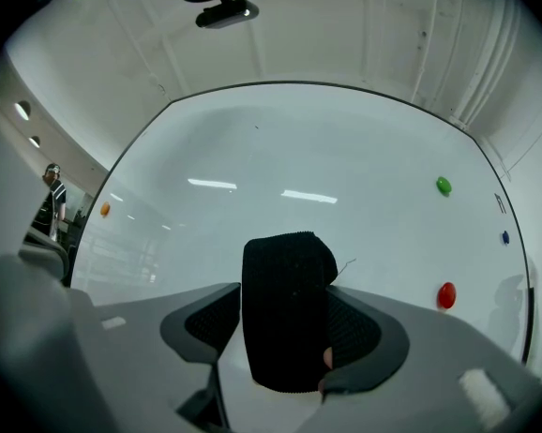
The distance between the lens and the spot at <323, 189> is 0.153 m.
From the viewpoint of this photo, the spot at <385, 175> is 0.151 m away.
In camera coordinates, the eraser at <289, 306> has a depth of 0.090 m.
